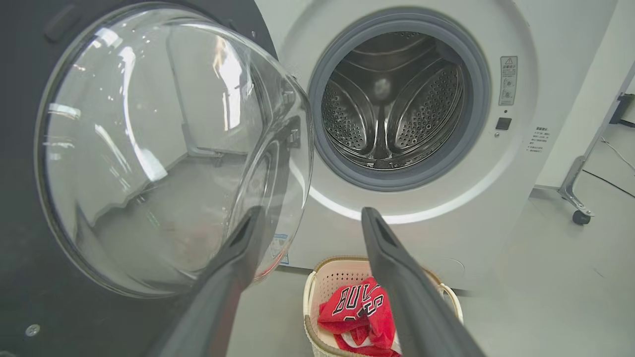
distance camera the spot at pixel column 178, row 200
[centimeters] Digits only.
19.0
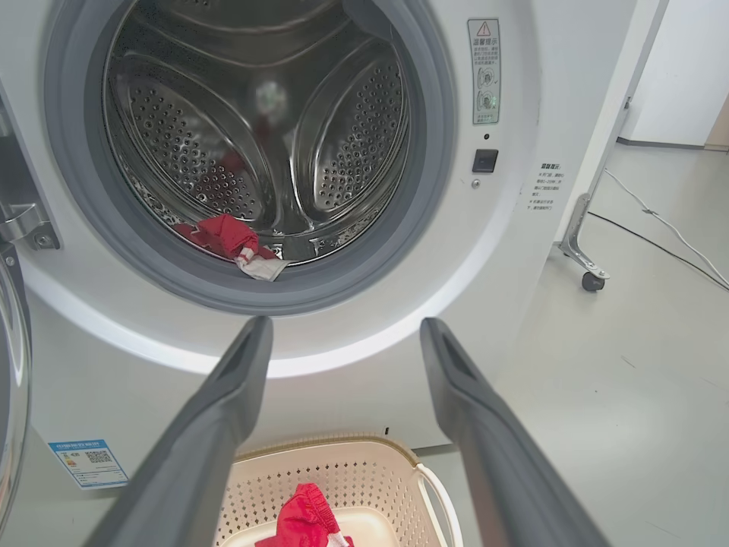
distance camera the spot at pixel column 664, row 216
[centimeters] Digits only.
155.7
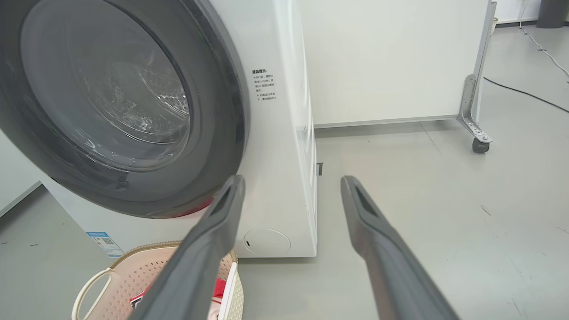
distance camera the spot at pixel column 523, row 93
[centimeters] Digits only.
115.1
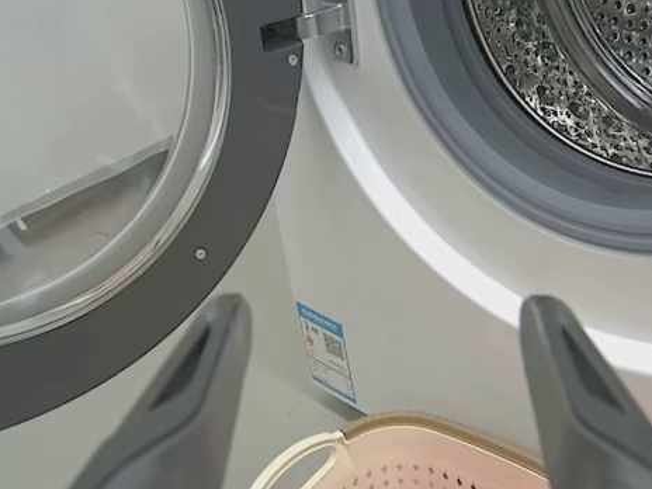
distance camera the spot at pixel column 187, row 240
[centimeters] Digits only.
44.2
